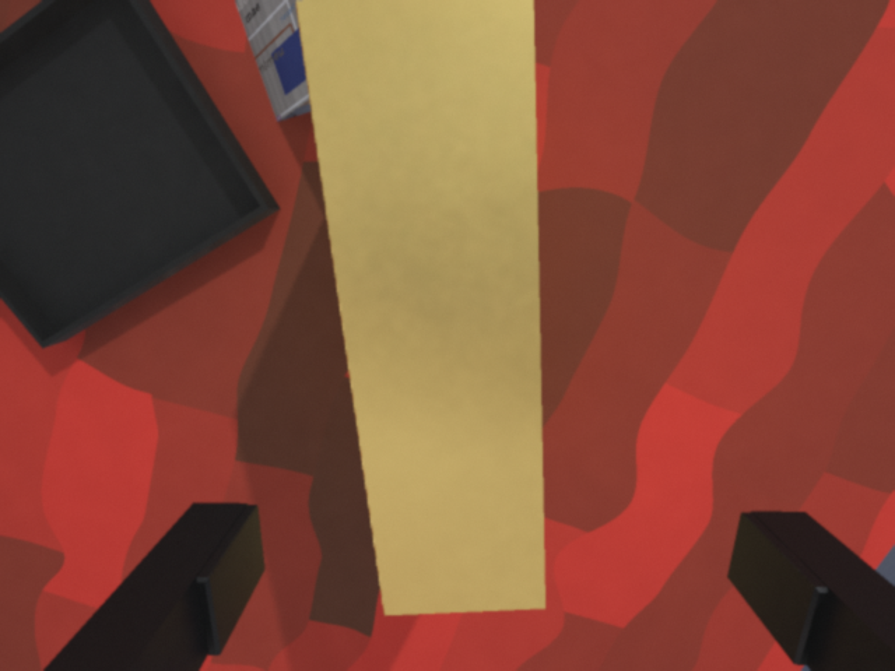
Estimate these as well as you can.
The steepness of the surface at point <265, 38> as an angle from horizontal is 38 deg.
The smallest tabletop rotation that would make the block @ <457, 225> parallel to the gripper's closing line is 85 deg.
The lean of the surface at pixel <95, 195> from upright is 90 deg.
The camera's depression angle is 74 deg.
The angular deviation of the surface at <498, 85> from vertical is 90 deg.
